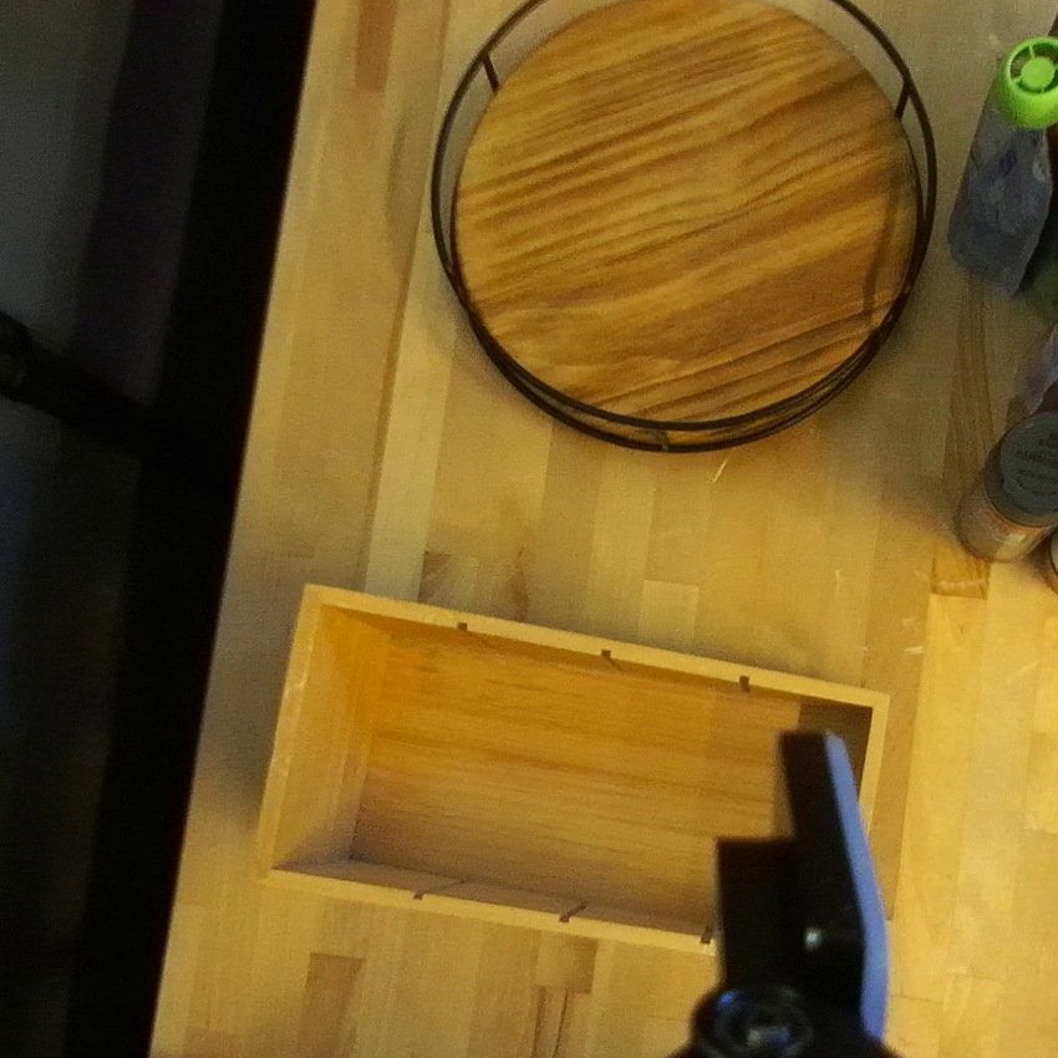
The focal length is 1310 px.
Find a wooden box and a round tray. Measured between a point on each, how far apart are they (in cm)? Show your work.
Wooden box: pixel (523, 764), depth ≈ 63.9 cm
Round tray: pixel (681, 181), depth ≈ 64.2 cm
Difference across the image ≈ 29.7 cm
Depth difference = 64.2 − 63.9 = 0.3 cm
Distance = √(difference across the image² + depth difference²) = √(29.7² + 0.3²) = 29.7 cm
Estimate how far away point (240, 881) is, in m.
0.651
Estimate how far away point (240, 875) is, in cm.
65.2
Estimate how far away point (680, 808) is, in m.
0.633
